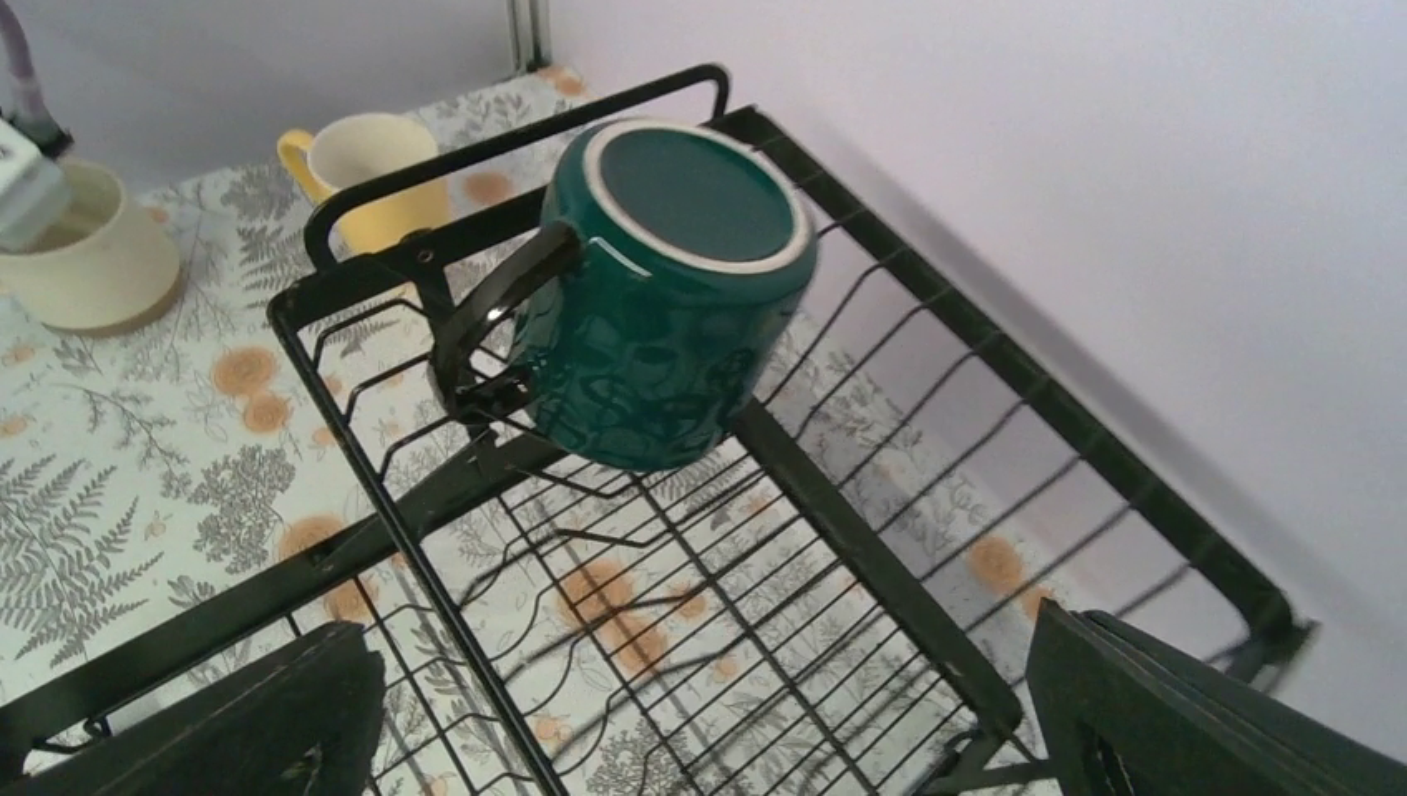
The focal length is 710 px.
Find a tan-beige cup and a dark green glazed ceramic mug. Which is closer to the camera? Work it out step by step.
Tan-beige cup: at (95, 277), depth ≈ 44.3 cm
Dark green glazed ceramic mug: at (657, 281), depth ≈ 18.8 cm
Depths: 18.8 < 44.3
Closer: dark green glazed ceramic mug
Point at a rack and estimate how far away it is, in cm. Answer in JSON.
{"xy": [754, 606], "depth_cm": 44.3}
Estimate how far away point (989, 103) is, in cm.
36.1
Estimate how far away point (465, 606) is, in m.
0.42
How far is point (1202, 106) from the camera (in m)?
0.29
